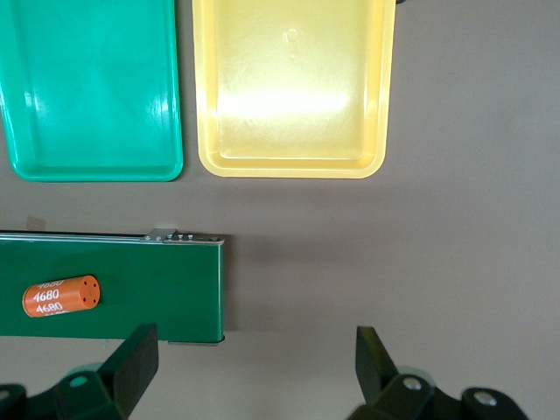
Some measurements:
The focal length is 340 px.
**Question:** How far away does the yellow tray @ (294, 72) sit from the point where this was shot, in mm? Tell me briefly.
**Answer:** The camera is 481 mm from the yellow tray.

**Question:** What is the up/down distance the TCP must travel in the tool frame to align with the yellow tray, in mm? Tell me briefly.
**Answer:** You need 220 mm up.

**Question:** What lateral correction lines the TCP up with the yellow tray, in mm? Tell me briefly.
**Answer:** 31 mm to the right, approximately.

